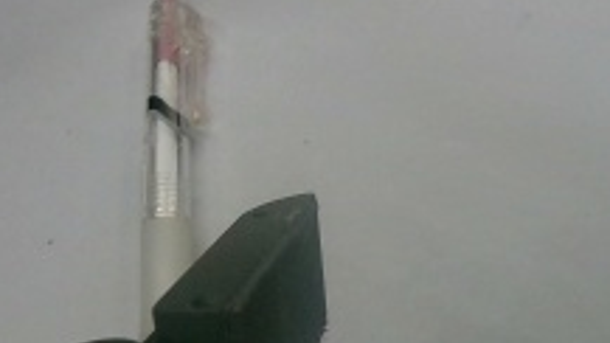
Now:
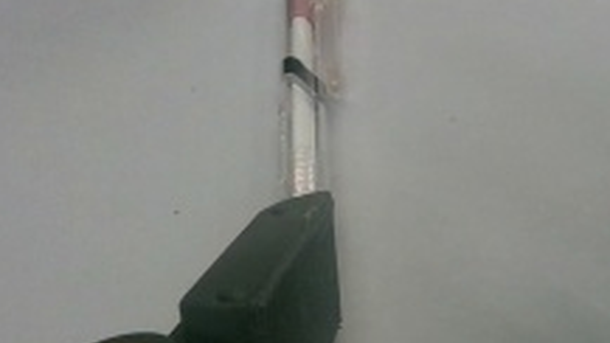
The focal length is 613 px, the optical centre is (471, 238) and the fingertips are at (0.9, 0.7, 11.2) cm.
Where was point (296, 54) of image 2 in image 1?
[160, 94]
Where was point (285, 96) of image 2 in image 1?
[148, 131]
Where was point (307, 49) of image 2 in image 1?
[172, 88]
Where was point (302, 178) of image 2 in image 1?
[162, 201]
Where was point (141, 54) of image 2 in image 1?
[18, 103]
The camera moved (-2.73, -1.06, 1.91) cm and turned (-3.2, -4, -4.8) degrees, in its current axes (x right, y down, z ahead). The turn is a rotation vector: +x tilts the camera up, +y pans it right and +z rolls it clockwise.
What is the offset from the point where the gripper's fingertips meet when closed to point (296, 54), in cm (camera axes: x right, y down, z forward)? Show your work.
In image 1: (160, 94)
Lens distortion: small
Without the rotation = (160, 94) rotated by (3.2, 4, 4.8) degrees = (222, 39)
Shift in x = 222 - 296 = -74 px
Pixels from centre = 222 - 471 = -249 px
Depth = (focal length * move right - pixels from centre * move ahead) / shift = (613 * (-2.73) - (-249) * 1.91) / (-74) = (-1673.49 - (-475.59)) / (-74) = -1197.9 / (-74) = 16.2 cm
Right of the camera = (x - centre x) * depth / focal length = (296 - 471) * 16.2 / 613 = -4.6 cm
Down from the camera = (y - centre y) * depth / focal length = (54 - 238) * 16.2 / 613 = -4.9 cm
Offset = (right, down, depth) - fingertips = (-4.6, -4.9, 16.2) - (0.9, 0.7, 11.2) = (-5.5, -5.6, 5.0) cm
Would the fingertips close on that exact spot? no
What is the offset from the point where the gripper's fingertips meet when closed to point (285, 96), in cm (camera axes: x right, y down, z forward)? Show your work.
In image 1: (148, 131)
Lens distortion: small
Without the rotation = (148, 131) rotated by (3.2, 4, 4.8) degrees = (208, 75)
Shift in x = 208 - 285 = -77 px
Pixels from centre = 208 - 471 = -263 px
Depth = (focal length * move right - pixels from centre * move ahead) / shift = (613 * (-2.73) - (-263) * 1.91) / (-77) = (-1673.49 - (-502.33)) / (-77) = -1171.16 / (-77) = 15.2 cm
Right of the camera = (x - centre x) * depth / focal length = (285 - 471) * 15.2 / 613 = -4.6 cm
Down from the camera = (y - centre y) * depth / focal length = (96 - 238) * 15.2 / 613 = -3.5 cm
Offset = (right, down, depth) - fingertips = (-4.6, -3.5, 15.2) - (0.9, 0.7, 11.2) = (-5.5, -4.2, 4.0) cm
Would the fingertips close on that exact spot? no
